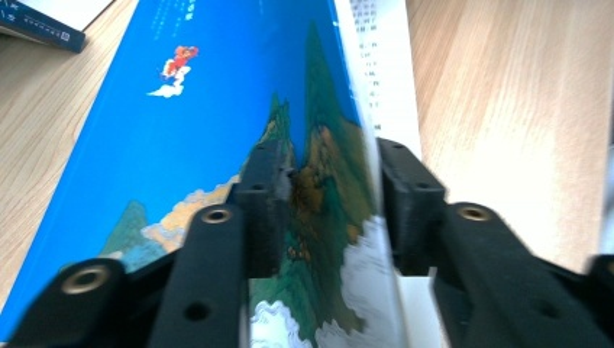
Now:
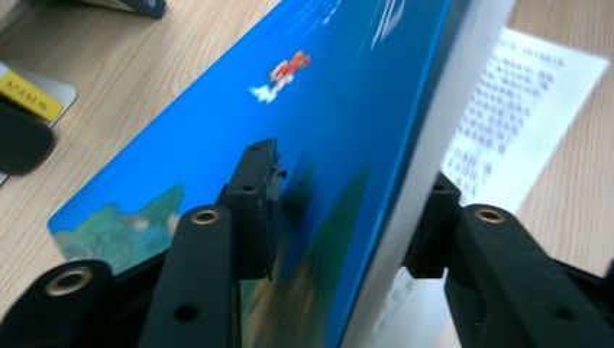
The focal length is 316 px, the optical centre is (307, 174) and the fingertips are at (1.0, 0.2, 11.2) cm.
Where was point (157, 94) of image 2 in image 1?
[58, 140]
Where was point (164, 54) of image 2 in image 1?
[76, 92]
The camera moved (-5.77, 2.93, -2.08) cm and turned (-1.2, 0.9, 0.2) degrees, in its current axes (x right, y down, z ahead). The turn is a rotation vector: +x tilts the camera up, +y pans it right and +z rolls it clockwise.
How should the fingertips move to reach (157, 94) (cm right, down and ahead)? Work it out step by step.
Same point in image 1: (58, 140)
Lens distortion: small
Without the rotation = (58, 140) rotated by (1.2, -0.9, -0.2) degrees = (49, 134)
Disparity in x = 49 - 157 = -108 px
Pixels from centre = 49 - 307 = -258 px
Depth = (focal length * move right - pixels from centre * move ahead) / disparity = (316 * (-5.77) - (-258) * (-2.08)) / (-108) = (-1823.32 - 536.64) / (-108) = -2359.96 / (-108) = 21.9 cm
Right of the camera = (x - centre x) * depth / focal length = (157 - 307) * 21.9 / 316 = -10.4 cm
Down from the camera = (y - centre y) * depth / focal length = (94 - 174) * 21.9 / 316 = -5.5 cm
Offset = (right, down, depth) - fingertips = (-10.4, -5.5, 21.9) - (1.0, 0.2, 11.2) = (-11.4, -5.7, 10.7) cm
Would closing now pinch that exact spot? no
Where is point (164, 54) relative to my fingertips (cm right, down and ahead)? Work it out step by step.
Same point in image 1: (76, 92)
Lens distortion: small
Without the rotation = (76, 92) rotated by (1.2, -0.9, -0.2) degrees = (67, 85)
Disparity in x = 67 - 164 = -97 px
Pixels from centre = 67 - 307 = -240 px
Depth = (focal length * move right - pixels from centre * move ahead) / disparity = (316 * (-5.77) - (-240) * (-2.08)) / (-97) = (-1823.32 - 499.2) / (-97) = -2322.52 / (-97) = 23.9 cm
Right of the camera ≈ -10.9 cm
Down from the camera ≈ -9.2 cm
Offset = (right, down, depth) - fingertips = (-10.9, -9.2, 23.9) - (1.0, 0.2, 11.2) = (-11.9, -9.4, 12.7) cm
Would closing now pinch that exact spot? no
